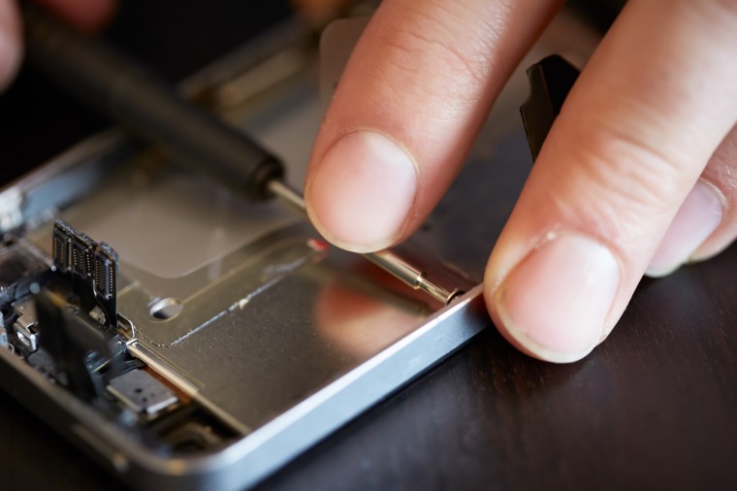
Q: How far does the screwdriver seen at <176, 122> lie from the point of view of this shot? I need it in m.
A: 0.161
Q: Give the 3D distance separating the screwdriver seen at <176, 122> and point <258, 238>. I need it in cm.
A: 1.8
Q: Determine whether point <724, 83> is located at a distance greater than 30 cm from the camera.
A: no
